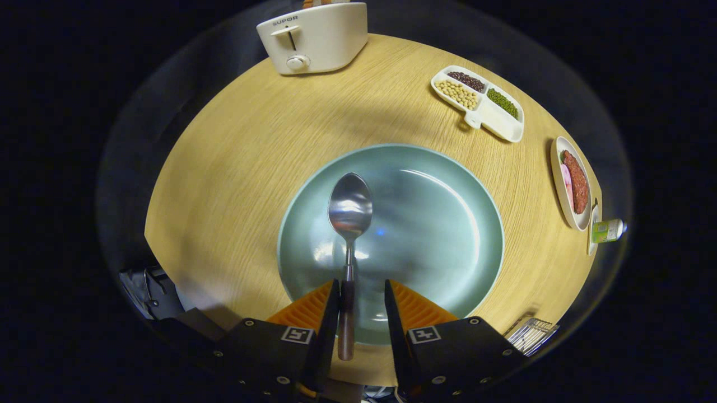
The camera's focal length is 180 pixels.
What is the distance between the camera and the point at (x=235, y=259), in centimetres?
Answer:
18.4
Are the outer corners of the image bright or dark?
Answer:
The outer corners are dark, nearly black.
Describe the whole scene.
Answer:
A wide-angle view looks down on a light wooden table with a large pale teal plate in the middle and a metal spoon lying across it, near the gripper's two orange and black fingers. A white toaster sits towards the back, and to the right are a divided white dish of beans and an oval dish holding what looks like meat. A small bottle with a green label is at the right edge.
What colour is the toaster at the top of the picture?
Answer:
The toaster is white.
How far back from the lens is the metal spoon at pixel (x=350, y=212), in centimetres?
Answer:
16.9
